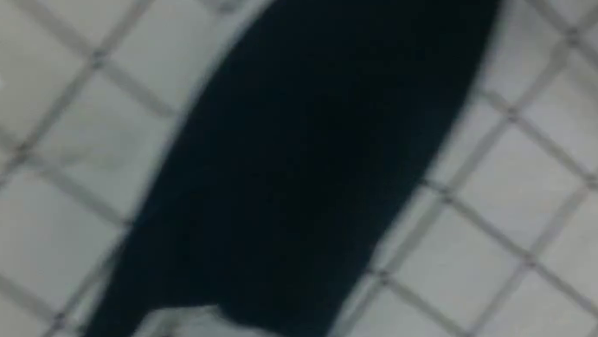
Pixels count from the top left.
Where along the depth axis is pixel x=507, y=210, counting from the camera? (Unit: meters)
Around 0.315 meters.

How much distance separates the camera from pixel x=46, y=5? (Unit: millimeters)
Roughly 276 millimeters from the viewpoint.

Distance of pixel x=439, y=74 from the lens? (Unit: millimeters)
Close to 288 millimeters.

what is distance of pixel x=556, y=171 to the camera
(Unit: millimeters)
The camera is 317 millimeters from pixel x=556, y=171.

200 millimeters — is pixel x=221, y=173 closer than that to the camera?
No.

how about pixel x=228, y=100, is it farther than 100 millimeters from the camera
Yes.

